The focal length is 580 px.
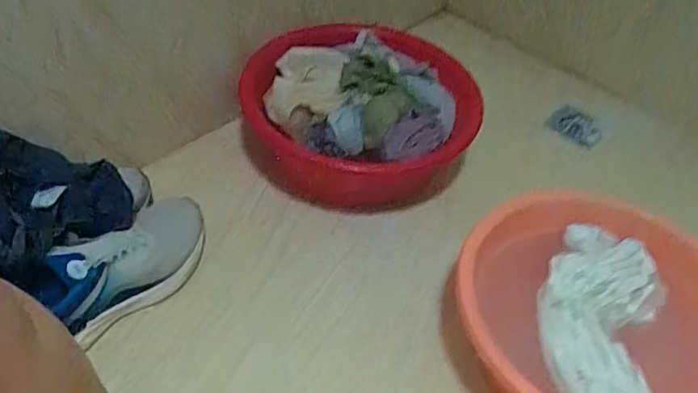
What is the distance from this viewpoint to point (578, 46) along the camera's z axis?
42.46 inches

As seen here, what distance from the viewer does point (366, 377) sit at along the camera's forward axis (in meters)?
0.721

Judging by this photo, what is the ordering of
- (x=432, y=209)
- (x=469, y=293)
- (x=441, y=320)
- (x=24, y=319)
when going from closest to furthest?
(x=24, y=319) < (x=469, y=293) < (x=441, y=320) < (x=432, y=209)

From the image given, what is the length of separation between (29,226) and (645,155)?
3.224ft

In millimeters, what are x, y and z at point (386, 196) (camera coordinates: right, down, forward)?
(58, 1, 899)

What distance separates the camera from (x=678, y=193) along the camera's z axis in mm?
1027

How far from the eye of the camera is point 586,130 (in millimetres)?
1083

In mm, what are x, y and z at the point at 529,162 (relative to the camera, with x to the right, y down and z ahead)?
(341, -65, 1092)

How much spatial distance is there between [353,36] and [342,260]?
39.1 centimetres

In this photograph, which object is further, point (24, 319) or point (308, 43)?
point (308, 43)

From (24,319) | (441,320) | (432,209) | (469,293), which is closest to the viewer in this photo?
(24,319)

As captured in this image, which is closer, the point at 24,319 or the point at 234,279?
the point at 24,319

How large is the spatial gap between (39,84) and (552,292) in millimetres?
848

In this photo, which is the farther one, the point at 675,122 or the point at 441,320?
the point at 675,122

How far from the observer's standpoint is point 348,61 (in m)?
0.923

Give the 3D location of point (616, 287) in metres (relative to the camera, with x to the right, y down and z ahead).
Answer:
(0.324, 0.110, 0.700)

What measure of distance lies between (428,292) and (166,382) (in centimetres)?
35.6

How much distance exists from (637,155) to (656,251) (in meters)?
0.327

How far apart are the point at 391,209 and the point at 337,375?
0.974 ft

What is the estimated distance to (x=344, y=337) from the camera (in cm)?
76.2

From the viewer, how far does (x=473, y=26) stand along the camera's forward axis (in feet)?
4.029

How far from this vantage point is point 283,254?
84.1cm

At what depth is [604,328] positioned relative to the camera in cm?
66.9
